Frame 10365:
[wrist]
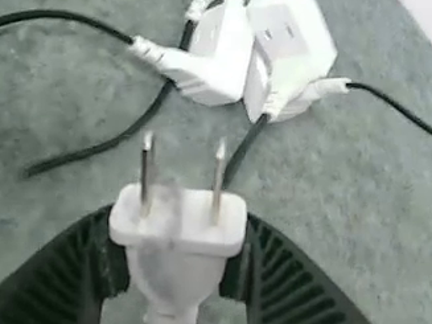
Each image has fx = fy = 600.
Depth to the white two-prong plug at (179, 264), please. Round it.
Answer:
It's about 0.12 meters away.
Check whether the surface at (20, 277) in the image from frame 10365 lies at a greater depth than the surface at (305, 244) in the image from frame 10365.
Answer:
No.
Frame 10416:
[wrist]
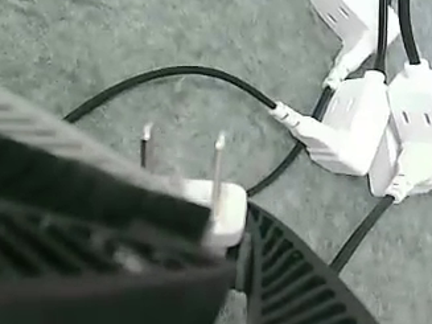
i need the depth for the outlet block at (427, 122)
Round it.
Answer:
Somewhere near 0.30 meters.
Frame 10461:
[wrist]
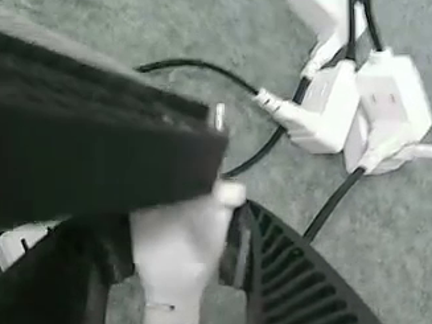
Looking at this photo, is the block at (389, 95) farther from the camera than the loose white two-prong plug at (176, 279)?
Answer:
Yes.
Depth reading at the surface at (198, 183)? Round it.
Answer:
Somewhere near 0.12 meters.
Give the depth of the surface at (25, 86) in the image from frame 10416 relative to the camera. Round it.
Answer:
0.26 meters or so.
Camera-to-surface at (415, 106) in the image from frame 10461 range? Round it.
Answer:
Close to 0.34 meters.
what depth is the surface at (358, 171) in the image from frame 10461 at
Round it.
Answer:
Roughly 0.33 meters from the viewpoint.
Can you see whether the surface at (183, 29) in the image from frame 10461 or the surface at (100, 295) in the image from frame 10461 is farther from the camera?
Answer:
The surface at (183, 29) in the image from frame 10461 is the farther one.
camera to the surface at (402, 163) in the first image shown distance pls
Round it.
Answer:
The surface at (402, 163) in the first image shown sits about 0.39 meters away.
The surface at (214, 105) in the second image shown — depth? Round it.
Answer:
Roughly 0.30 meters from the viewpoint.
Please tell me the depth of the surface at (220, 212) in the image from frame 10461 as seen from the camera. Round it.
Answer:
Estimated at 0.12 meters.
